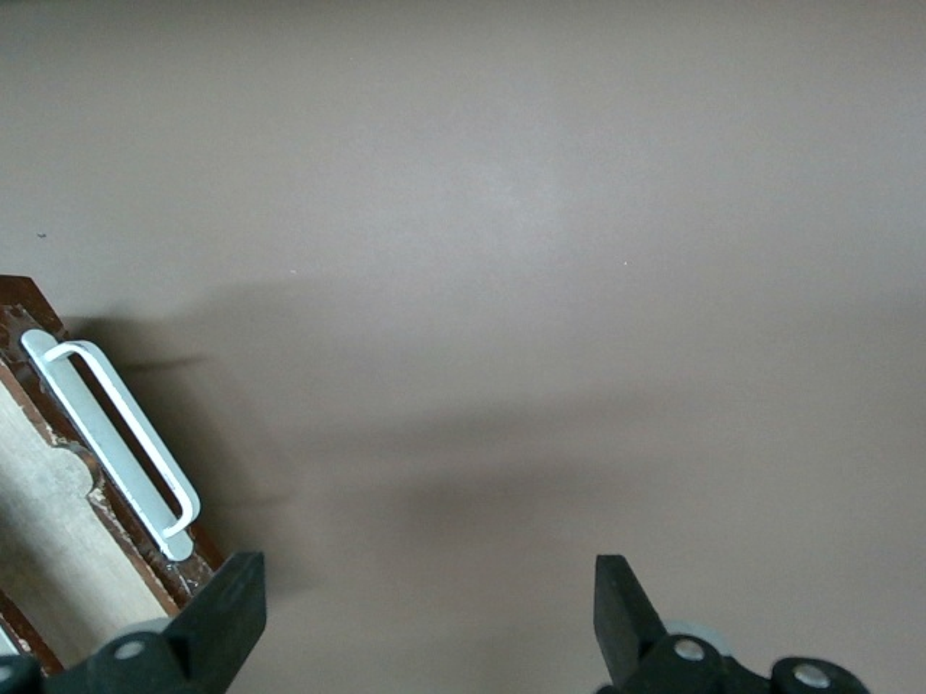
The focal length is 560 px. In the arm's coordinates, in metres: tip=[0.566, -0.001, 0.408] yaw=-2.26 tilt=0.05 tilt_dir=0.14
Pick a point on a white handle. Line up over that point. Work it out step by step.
White handle: pixel (49, 353)
Spot straight below the gripper: (467, 351)
Error right in the image ≈ -0.316 m
Error up in the image ≈ 0.020 m
Image right, in the arm's axes = (cos(yaw), sin(yaw)) = (cos(-2.26), sin(-2.26)) = (-0.636, -0.772)
Image up, in the arm's axes = (-sin(yaw), cos(yaw)) = (0.772, -0.636)
Move = error right * image right + error up * image up = -0.316 * (-0.636, -0.772) + 0.020 * (0.772, -0.636) = (0.216, 0.231) m
Goal = tip + move = (0.566, -0.001) + (0.216, 0.231) = (0.782, 0.230) m
Distance to move = sqrt(0.216^2 + 0.231^2) = 0.316 m
Lined up to begin with (within 0.02 m)? 0.316 >= 0.02, so no
